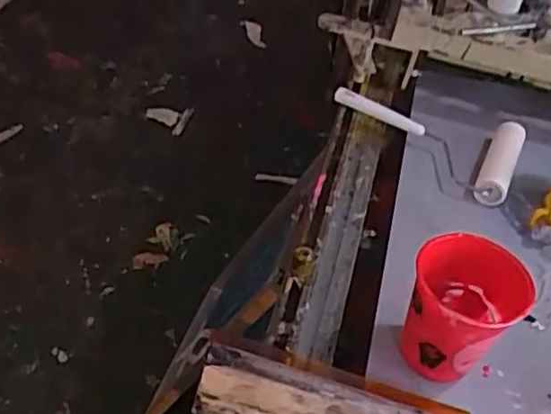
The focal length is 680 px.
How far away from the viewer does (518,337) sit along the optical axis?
80.1 cm

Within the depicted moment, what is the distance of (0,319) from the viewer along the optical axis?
1.638 m

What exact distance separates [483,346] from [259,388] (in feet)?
0.762

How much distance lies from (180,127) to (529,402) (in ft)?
5.373

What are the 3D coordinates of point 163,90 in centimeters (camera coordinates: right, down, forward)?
(-43.2, -44.8, 258.6)

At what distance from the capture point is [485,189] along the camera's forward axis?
3.017ft

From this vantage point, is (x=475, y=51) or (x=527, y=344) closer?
(x=527, y=344)

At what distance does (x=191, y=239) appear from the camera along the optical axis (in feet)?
6.096

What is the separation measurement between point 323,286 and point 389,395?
0.167 metres

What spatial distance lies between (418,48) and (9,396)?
44.13 inches

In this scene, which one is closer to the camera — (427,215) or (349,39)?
(427,215)

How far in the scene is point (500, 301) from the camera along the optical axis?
2.356 feet

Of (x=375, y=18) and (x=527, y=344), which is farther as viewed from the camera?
(x=375, y=18)

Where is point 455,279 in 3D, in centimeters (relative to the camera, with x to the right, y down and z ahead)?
(19.0, 7.7, 72.7)

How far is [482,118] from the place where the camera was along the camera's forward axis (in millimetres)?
1103

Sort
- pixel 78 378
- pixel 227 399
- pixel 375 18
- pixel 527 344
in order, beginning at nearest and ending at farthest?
pixel 227 399, pixel 527 344, pixel 375 18, pixel 78 378

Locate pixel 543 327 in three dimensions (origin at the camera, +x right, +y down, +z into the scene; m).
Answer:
(0.317, 0.142, 0.817)

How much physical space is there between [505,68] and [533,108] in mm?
130

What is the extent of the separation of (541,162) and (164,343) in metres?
0.972

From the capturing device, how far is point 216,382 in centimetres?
63.0

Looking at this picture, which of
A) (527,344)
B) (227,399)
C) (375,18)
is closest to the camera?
(227,399)

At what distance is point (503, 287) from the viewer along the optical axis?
70.5 cm

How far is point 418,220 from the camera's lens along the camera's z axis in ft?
2.941
